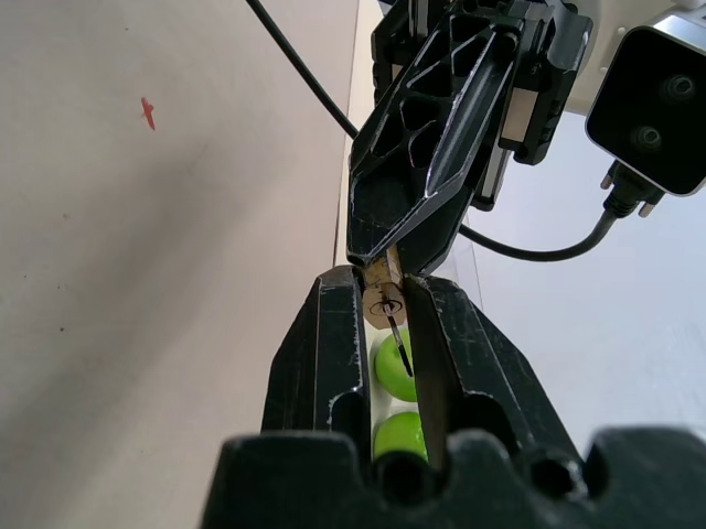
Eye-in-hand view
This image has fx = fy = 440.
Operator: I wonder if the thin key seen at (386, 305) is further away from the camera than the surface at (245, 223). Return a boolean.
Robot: False
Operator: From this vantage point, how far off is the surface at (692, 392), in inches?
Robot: Approximately 20.6 inches.
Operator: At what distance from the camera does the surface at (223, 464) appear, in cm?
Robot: Around 5.5 centimetres.
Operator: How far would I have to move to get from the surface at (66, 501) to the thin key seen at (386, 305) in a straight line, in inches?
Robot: That's roughly 5.2 inches.
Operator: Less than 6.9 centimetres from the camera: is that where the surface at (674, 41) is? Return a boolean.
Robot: False
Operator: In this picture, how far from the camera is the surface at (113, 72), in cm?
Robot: Its depth is about 19.1 centimetres.
